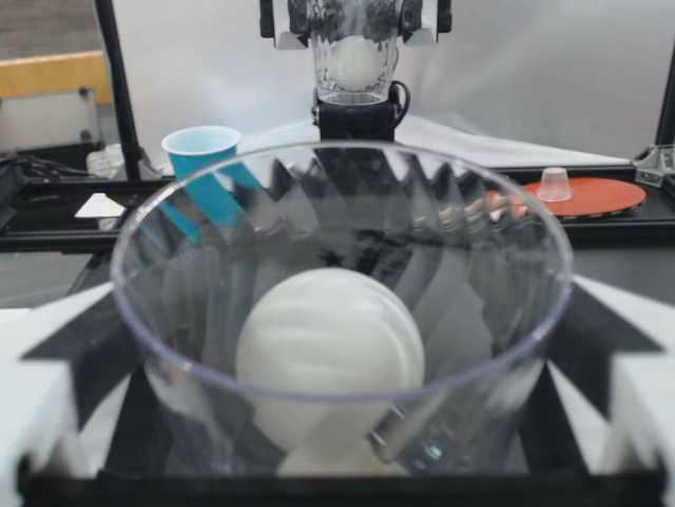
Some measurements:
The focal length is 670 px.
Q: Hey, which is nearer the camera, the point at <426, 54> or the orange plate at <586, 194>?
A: The orange plate at <586, 194>.
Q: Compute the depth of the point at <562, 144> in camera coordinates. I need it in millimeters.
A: 1068 mm or so.
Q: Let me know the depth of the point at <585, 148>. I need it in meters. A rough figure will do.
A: Somewhere near 1.05 m.
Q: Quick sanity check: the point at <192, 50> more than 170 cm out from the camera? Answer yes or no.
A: No.
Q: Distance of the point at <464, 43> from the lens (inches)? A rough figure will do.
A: Its depth is about 42 in.
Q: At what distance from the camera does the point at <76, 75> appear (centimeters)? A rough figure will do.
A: It's 220 cm away.
